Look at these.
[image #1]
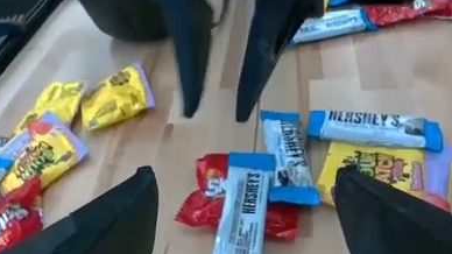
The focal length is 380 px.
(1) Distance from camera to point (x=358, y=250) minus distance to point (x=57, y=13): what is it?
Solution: -0.496 m
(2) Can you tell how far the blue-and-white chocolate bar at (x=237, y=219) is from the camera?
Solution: 0.244 m
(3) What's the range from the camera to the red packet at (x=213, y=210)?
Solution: 0.260 m
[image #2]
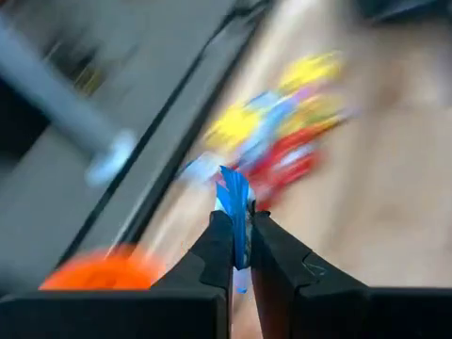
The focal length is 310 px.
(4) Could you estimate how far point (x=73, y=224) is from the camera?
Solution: 1.696 m
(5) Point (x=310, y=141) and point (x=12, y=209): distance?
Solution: 2.231 m
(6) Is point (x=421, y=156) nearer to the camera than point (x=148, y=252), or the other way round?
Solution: Point (x=421, y=156)
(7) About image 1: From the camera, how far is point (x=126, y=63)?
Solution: 0.441 m
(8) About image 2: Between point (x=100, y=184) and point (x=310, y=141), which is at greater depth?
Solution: Point (x=100, y=184)
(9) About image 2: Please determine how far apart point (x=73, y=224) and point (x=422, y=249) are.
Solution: 1.770 m
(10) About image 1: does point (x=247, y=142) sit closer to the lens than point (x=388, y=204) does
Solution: No
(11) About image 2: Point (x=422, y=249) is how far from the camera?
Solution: 0.296 m
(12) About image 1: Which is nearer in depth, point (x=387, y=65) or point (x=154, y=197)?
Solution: Point (x=154, y=197)
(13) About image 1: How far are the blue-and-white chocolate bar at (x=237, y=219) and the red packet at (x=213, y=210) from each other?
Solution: 0.022 m
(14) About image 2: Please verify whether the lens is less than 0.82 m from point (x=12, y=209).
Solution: No
